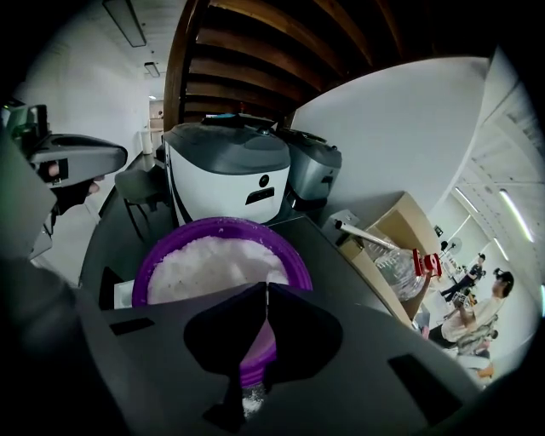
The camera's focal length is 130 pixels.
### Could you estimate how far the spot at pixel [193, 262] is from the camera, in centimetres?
Roughly 12.8 centimetres

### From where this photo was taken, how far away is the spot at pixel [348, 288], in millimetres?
Roughly 296 millimetres

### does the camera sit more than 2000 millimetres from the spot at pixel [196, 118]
No

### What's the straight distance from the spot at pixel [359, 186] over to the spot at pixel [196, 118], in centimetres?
Roughly 192.6 centimetres

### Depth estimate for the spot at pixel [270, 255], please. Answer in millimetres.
Roughly 162 millimetres

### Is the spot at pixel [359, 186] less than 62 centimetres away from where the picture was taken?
No

